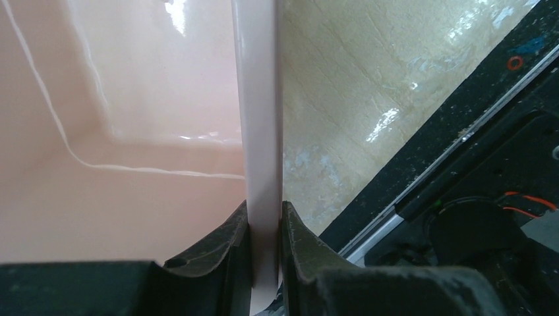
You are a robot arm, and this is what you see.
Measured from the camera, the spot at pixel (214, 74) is 23.0 centimetres away.
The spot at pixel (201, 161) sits 24.2 centimetres from the camera.
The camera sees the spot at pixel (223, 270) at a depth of 6.7 centimetres.
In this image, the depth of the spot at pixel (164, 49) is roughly 22.7 centimetres.
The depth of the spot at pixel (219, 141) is 25.9 centimetres.
